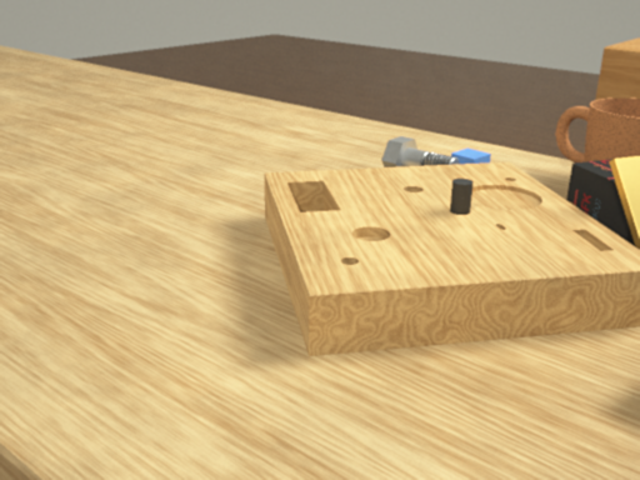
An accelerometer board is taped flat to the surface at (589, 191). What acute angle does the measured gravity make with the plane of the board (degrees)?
about 0°
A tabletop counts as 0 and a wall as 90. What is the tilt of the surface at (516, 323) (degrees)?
about 90°
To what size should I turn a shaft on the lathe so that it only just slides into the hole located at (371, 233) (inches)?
about 0.9 inches
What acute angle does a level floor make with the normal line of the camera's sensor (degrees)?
about 23°
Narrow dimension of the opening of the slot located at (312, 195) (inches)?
about 1.0 inches
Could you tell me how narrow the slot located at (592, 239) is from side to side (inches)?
about 0.3 inches
